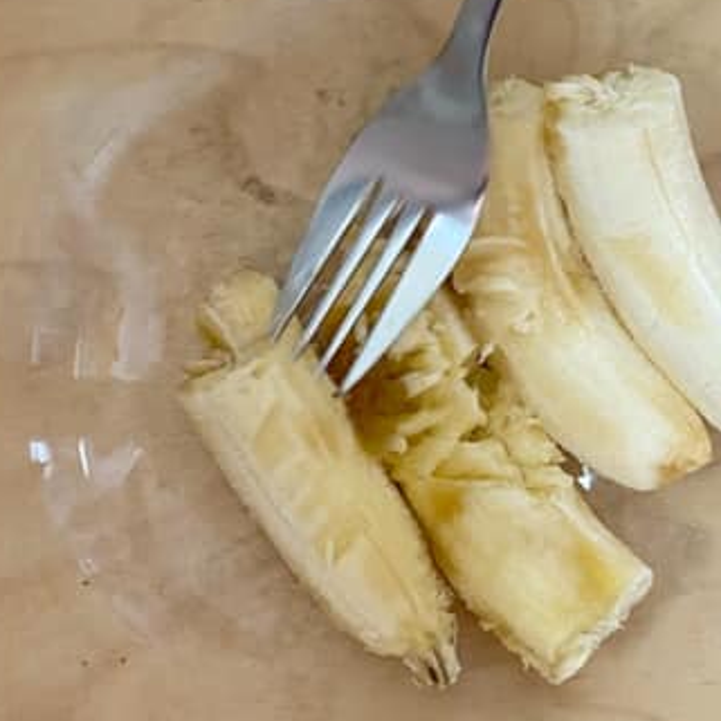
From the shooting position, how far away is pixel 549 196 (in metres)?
0.47

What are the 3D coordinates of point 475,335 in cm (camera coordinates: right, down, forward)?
(3, -1, 48)

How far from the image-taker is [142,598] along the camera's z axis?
1.59ft

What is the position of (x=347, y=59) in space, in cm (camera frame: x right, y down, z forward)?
(0, -9, 51)

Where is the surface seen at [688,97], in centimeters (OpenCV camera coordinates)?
(9, -7, 50)

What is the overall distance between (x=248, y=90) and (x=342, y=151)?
0.10 feet

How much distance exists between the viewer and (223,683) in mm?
476

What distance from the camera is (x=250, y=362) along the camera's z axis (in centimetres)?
47

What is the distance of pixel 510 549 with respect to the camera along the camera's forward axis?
1.53 feet

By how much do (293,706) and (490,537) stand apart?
70 mm

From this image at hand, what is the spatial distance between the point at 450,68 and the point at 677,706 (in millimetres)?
183

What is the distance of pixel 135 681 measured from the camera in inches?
18.7

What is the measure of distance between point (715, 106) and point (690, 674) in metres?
0.16

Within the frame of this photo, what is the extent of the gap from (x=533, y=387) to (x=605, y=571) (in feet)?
0.17

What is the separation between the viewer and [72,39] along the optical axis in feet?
1.60

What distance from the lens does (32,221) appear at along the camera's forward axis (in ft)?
1.61

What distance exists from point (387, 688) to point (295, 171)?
0.49ft

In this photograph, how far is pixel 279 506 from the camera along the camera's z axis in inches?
18.1
